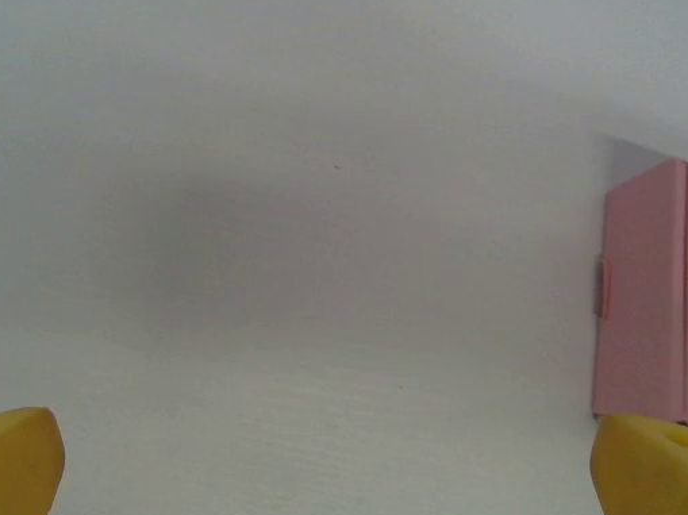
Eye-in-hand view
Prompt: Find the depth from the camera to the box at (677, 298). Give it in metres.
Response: It's 0.197 metres away.

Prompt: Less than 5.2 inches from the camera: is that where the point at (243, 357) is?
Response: No.

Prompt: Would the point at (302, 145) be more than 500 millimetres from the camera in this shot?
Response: No.

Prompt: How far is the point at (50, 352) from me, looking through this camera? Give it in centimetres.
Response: Around 17.3 centimetres.

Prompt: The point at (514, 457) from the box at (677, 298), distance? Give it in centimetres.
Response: Looks like 8.6 centimetres.

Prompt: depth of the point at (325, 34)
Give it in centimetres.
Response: About 21.9 centimetres from the camera.

